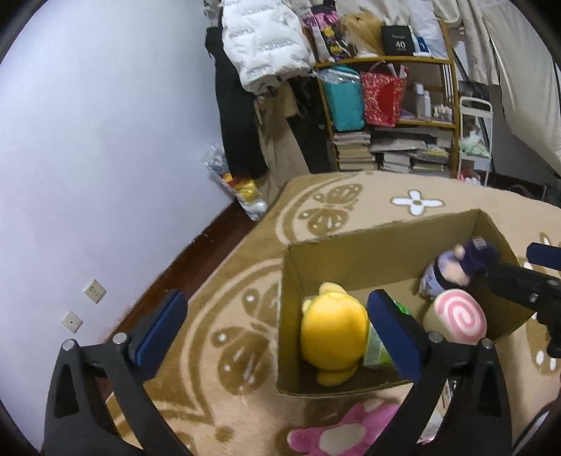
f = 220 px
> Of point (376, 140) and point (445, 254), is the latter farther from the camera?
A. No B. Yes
A
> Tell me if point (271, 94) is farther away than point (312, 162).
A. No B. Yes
A
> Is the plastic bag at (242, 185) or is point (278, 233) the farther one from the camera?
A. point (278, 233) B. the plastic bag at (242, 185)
B
